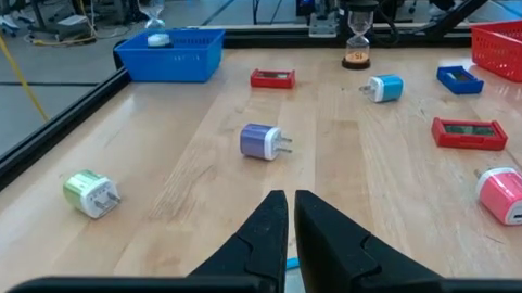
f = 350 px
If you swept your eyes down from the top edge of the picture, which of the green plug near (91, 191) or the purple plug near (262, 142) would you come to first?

the purple plug

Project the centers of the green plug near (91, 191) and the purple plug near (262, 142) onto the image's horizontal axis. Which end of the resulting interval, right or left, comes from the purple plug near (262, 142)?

right

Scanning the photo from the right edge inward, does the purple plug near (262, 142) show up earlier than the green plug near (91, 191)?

yes

